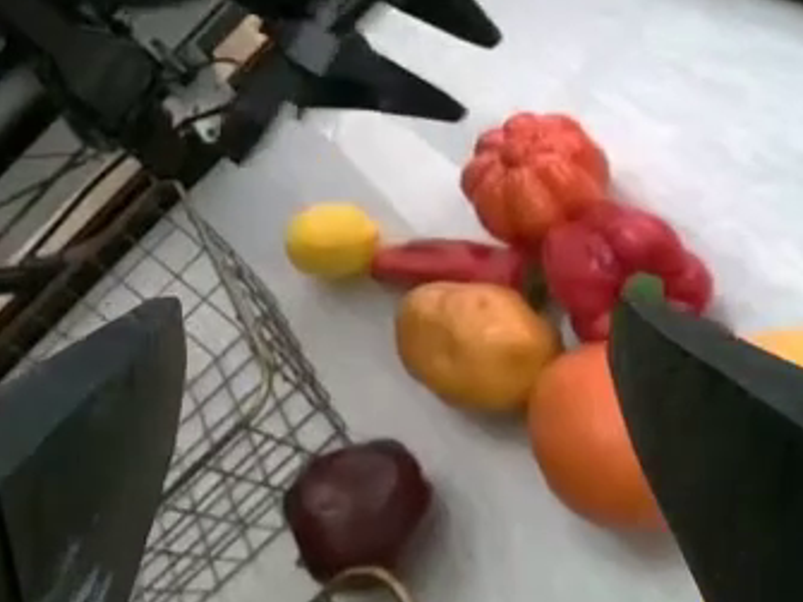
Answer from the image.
A puck slides from the red bell pepper at (x=617, y=243) horizontally toward the right border of the image. Will it go over the image's central vertical line? Answer: No.
If the red bell pepper at (x=617, y=243) is to end up where the yellow lemon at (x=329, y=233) is now, must it go left or right in the camera view? Answer: Left.
